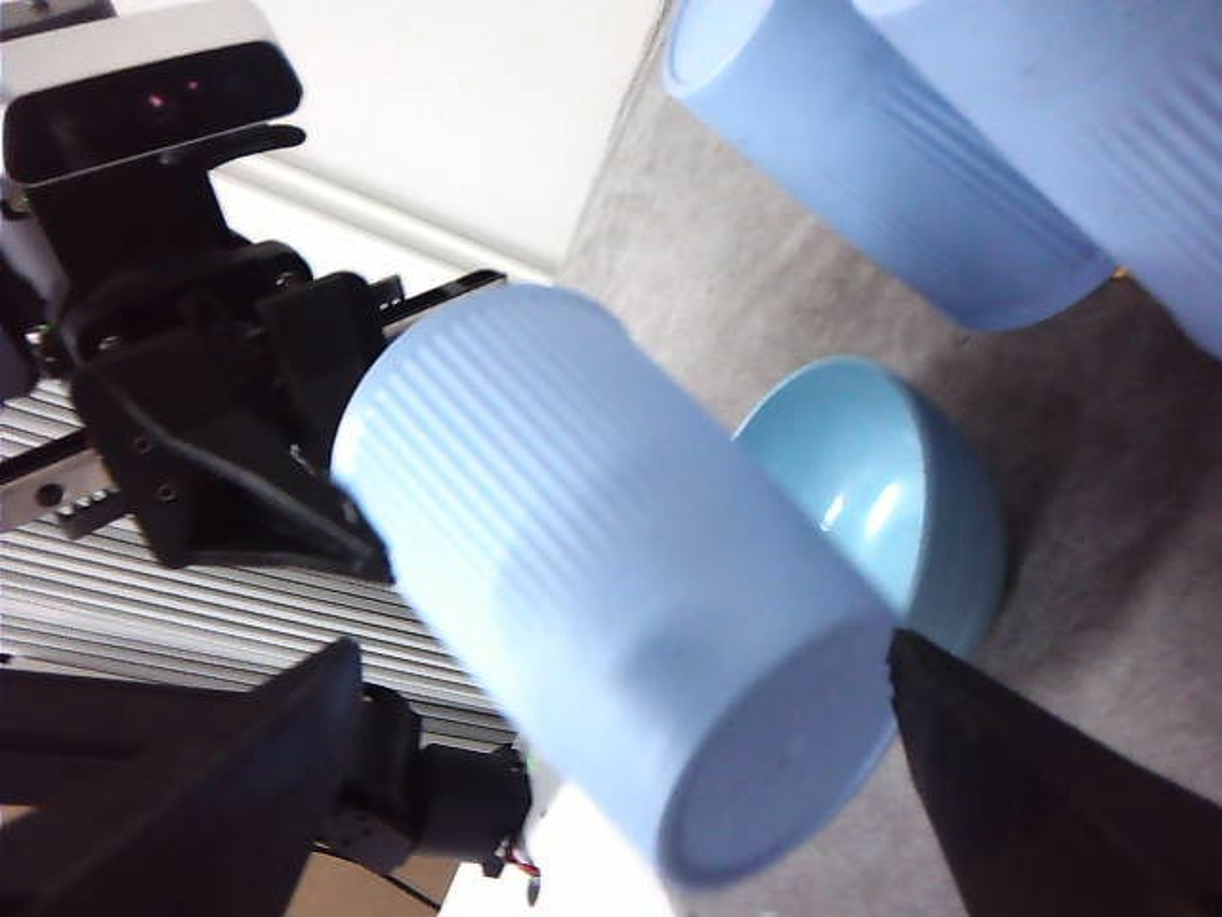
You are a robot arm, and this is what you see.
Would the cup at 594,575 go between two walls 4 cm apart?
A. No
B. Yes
A.
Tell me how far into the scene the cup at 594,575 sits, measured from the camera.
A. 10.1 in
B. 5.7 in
B.
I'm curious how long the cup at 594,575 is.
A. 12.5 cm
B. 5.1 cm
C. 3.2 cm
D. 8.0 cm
A.
